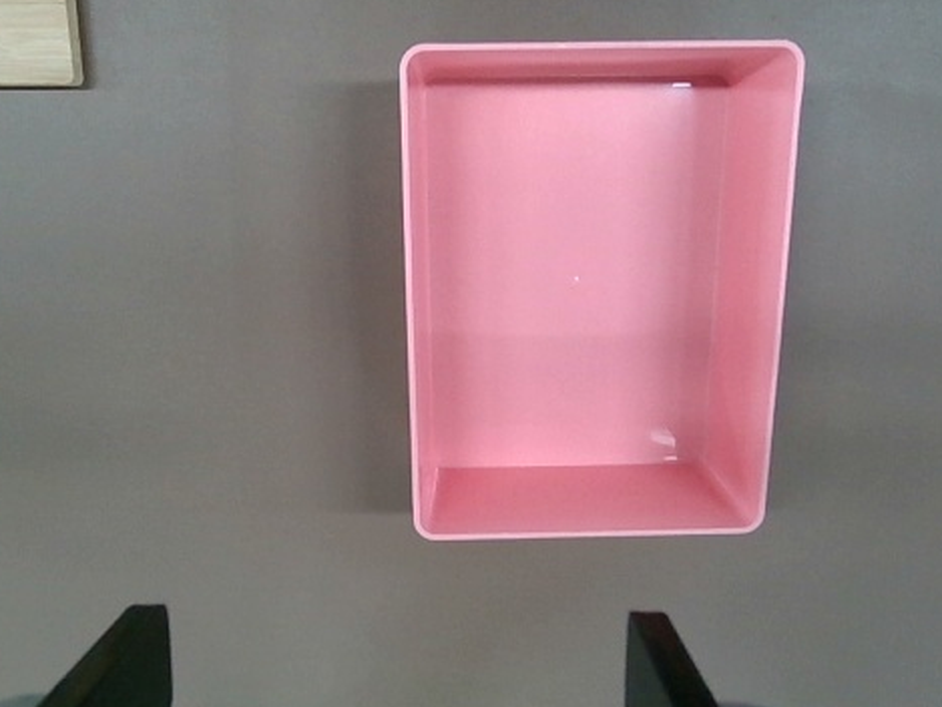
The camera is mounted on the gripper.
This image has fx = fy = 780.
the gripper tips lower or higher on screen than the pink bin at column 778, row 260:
lower
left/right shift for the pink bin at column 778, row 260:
right 217 millimeters
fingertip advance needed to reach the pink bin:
335 millimeters
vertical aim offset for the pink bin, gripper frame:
up 73 millimeters
